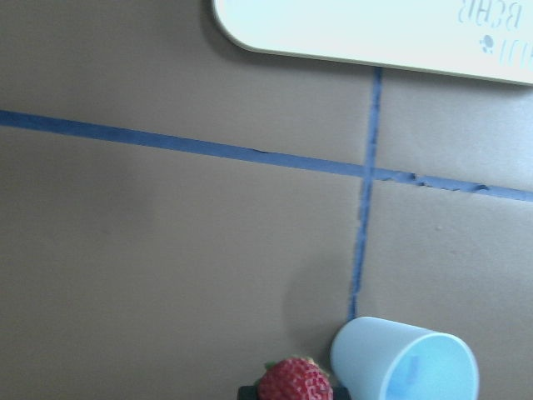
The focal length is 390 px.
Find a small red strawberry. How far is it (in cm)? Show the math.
Location: (295, 378)
Opposite edges: (261, 378), (327, 378)
Size in pixels = 327 - 261 = 66 px
True size ≈ 2.8 cm
Distance from the camera = focal length × true size / size in pixels = 390 × 2.8 / 66 = 16.5 cm
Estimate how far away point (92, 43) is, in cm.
26.2
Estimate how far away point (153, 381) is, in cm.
27.2
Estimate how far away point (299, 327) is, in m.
0.307
